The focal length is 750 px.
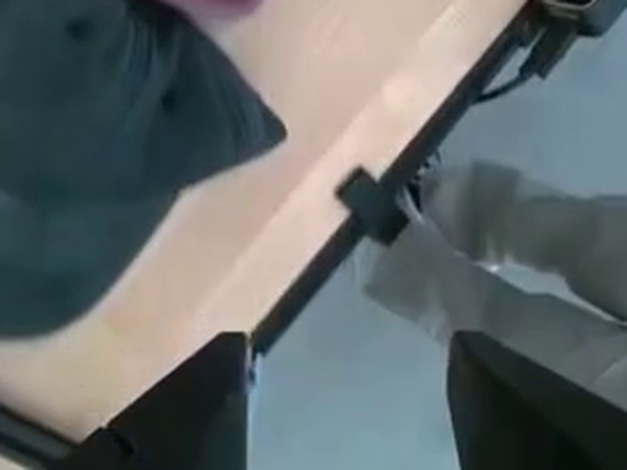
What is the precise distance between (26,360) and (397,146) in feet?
0.85

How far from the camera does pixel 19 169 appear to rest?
322 mm

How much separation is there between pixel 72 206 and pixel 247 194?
0.406ft

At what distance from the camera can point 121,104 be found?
331 millimetres

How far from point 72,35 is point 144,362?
0.675 ft

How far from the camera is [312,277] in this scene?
1.581 ft

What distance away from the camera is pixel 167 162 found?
348mm

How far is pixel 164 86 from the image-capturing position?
1.133 ft

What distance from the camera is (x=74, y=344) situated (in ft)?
1.37

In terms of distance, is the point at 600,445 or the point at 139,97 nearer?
the point at 600,445

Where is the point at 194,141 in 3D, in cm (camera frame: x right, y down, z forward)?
(-5.7, -4.5, 35.6)

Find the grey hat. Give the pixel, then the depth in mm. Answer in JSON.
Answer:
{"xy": [31, 127], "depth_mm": 317}

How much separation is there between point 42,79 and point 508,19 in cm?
31.4

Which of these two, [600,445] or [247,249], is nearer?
[600,445]

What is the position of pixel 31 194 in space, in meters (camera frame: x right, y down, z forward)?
(-0.128, -0.018, 0.330)

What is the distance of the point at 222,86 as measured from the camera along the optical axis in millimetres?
372

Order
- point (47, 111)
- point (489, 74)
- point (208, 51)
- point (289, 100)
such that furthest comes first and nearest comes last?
point (489, 74) > point (289, 100) > point (208, 51) > point (47, 111)

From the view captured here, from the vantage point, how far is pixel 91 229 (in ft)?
1.18
